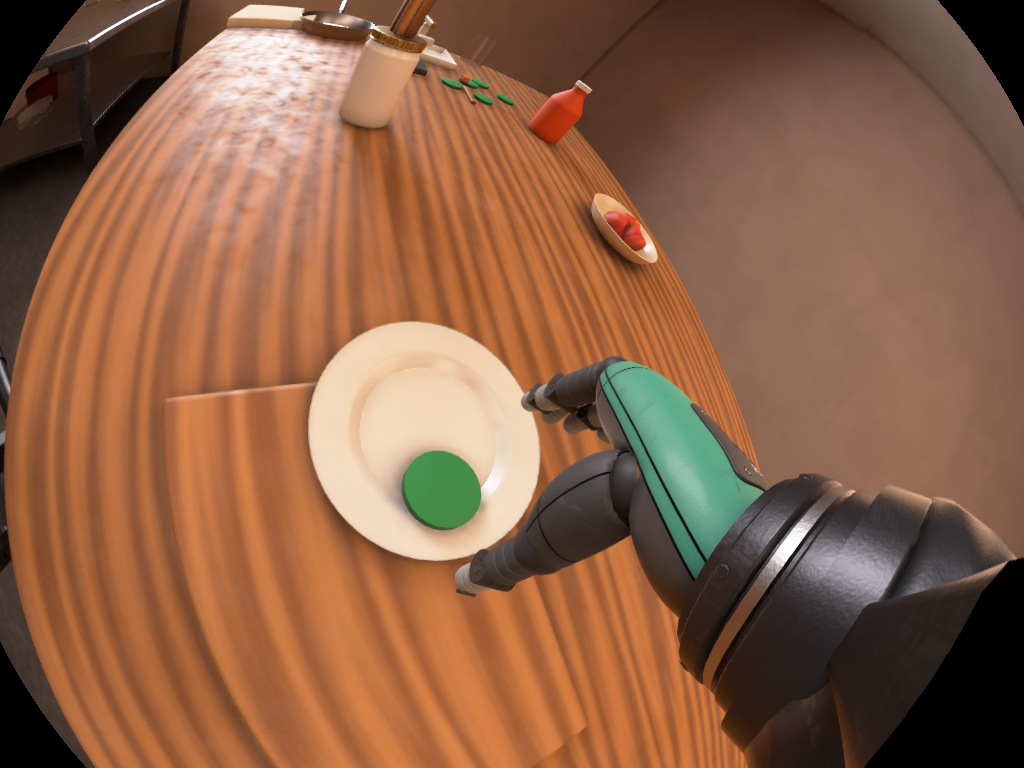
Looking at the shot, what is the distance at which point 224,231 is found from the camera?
26.2 centimetres

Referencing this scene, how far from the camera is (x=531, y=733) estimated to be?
215mm

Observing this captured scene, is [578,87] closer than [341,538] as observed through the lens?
No

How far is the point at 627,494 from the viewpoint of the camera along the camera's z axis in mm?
89

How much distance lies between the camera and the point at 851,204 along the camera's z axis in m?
1.171

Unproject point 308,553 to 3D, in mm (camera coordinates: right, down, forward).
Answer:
(-151, 125, 204)

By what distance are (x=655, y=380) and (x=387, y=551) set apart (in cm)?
23.5

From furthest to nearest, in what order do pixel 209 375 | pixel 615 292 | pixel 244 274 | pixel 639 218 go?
pixel 639 218
pixel 615 292
pixel 244 274
pixel 209 375

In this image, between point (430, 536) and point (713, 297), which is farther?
point (713, 297)

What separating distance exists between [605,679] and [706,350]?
0.833 m

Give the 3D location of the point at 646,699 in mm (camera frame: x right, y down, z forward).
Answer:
(190, 445, 316)

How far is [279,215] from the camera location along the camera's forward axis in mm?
310

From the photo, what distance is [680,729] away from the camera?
0.315 m

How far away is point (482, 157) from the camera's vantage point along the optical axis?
0.608m

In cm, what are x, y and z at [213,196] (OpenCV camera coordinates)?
(-36.0, -22.6, 26.1)

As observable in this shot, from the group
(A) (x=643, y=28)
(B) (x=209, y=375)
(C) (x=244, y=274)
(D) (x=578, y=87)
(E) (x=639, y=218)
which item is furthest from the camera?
(A) (x=643, y=28)

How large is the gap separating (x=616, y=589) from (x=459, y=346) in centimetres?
35.1

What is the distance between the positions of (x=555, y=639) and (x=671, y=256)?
8.639 ft

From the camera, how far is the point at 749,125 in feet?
5.101

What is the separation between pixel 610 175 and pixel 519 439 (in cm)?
115.4

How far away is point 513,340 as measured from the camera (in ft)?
1.439

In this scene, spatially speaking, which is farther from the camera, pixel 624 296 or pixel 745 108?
pixel 745 108

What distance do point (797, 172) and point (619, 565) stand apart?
258.1 centimetres
